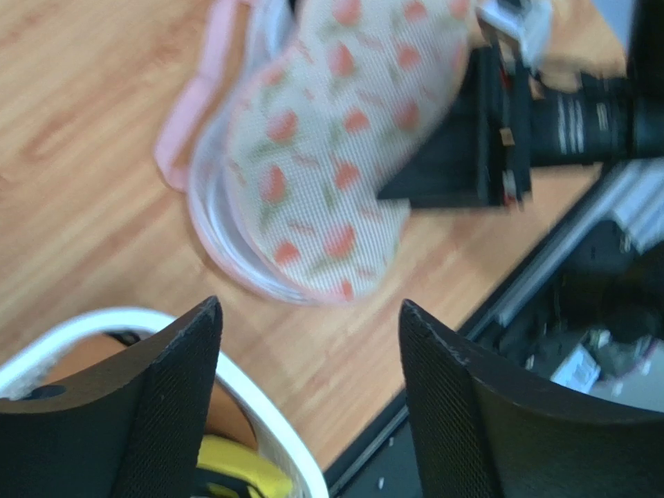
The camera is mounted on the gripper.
Tell me how far into the scene point <591, 310> sits, measured from the camera. [inches] Return JSON.
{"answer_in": 16.7}

Point <635, 420> vs point <234, 475>: is the first one nearer the camera? Return JSON.
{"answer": true}

How far back from the lens is point <313, 135>? [inches] Return JSON.
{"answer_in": 14.5}

Would point <235, 239> be farther from the viewpoint than point <618, 59>? Return JSON.
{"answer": false}

From the camera, how far is point <483, 59>? [inches] Return JSON.
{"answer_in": 11.4}

Can you estimate how far point <234, 475> is from point <483, 59>? [inches] Return JSON.
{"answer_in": 11.9}

